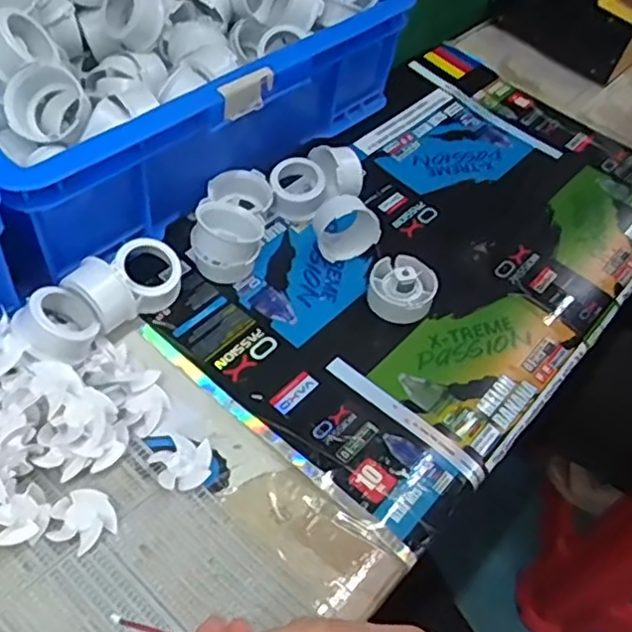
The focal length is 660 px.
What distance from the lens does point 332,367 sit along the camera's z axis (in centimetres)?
50.0

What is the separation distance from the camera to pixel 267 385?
0.482 meters

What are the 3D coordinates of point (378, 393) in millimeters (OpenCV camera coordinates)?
(46, 57, 485)

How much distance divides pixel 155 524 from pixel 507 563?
85.8 centimetres

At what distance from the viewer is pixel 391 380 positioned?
495 mm

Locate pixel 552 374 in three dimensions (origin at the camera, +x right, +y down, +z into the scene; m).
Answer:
(0.186, 0.046, 0.513)

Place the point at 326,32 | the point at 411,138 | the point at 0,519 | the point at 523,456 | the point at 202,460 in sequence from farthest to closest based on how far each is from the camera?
1. the point at 523,456
2. the point at 411,138
3. the point at 326,32
4. the point at 202,460
5. the point at 0,519

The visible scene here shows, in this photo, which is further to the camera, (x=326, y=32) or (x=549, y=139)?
(x=549, y=139)

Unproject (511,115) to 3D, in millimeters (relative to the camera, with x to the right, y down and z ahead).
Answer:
(214, -220, 724)

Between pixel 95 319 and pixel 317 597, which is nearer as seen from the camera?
pixel 317 597

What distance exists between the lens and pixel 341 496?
430 millimetres

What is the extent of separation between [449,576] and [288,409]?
0.792 meters

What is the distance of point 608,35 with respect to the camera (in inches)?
29.16

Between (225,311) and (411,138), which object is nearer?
(225,311)

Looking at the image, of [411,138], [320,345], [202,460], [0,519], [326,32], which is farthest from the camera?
[411,138]

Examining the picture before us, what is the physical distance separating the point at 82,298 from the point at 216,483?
158 mm

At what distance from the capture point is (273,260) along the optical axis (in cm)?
55.4

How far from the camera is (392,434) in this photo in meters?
0.464

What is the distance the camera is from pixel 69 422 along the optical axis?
1.356 ft

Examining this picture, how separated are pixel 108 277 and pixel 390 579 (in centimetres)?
27.4

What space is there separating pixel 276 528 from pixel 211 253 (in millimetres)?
212

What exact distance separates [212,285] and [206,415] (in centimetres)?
11.8

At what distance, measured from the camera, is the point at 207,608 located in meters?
0.384
